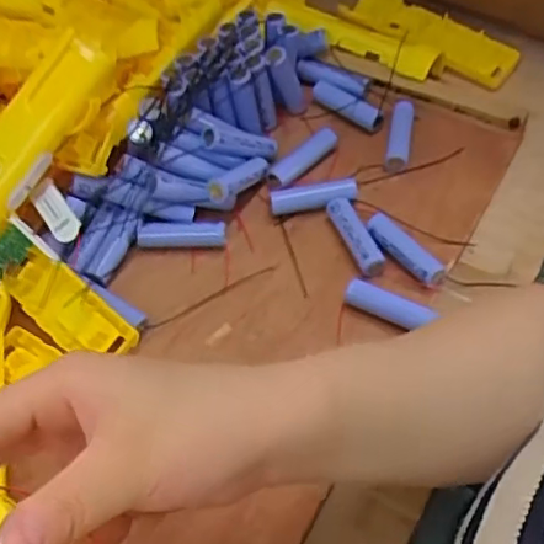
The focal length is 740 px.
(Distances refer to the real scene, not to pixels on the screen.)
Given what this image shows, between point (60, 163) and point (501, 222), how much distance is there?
334mm

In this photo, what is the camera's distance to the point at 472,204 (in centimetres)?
57.6

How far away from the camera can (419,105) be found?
24.50 inches

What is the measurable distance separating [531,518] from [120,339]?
1.006ft

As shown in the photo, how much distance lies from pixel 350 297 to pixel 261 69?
19.5 cm

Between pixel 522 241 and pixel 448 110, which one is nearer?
pixel 522 241

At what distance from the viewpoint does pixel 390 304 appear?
0.493 m

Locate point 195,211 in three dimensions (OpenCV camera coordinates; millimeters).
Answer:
(-57, -45, 551)

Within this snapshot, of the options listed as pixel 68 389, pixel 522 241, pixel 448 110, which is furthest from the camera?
pixel 448 110

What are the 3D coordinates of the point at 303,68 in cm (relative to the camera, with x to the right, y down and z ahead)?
(2.7, -17.5, 64.7)

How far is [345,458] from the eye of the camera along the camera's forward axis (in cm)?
31.9

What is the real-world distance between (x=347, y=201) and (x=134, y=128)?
16.4 centimetres

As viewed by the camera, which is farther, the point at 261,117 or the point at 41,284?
the point at 261,117

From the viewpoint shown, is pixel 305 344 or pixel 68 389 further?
pixel 305 344

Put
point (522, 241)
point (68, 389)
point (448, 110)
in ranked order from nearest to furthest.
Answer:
point (68, 389) < point (522, 241) < point (448, 110)

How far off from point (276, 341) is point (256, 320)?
2.1 cm

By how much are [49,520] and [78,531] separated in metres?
0.011

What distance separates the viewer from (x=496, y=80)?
0.651 metres

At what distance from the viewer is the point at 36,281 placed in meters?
0.505

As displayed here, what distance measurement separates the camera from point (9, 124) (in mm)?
505

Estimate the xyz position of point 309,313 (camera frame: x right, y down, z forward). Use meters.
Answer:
(0.026, 0.028, 0.508)

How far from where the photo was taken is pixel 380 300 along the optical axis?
497 millimetres

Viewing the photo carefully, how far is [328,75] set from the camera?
640 mm
